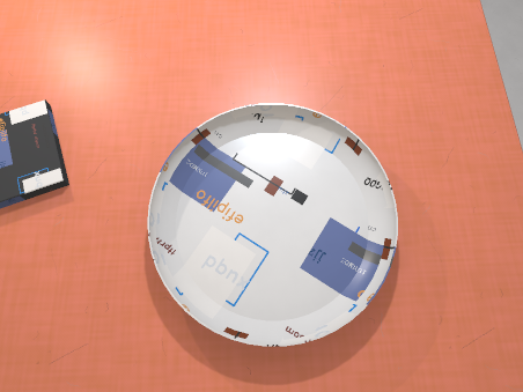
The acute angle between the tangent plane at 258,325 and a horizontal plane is 35°.
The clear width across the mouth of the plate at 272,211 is 23.0 cm.
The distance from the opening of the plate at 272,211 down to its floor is 2.5 cm.
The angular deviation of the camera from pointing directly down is 18°.
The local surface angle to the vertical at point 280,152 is 90°.
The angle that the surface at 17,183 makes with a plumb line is 90°.
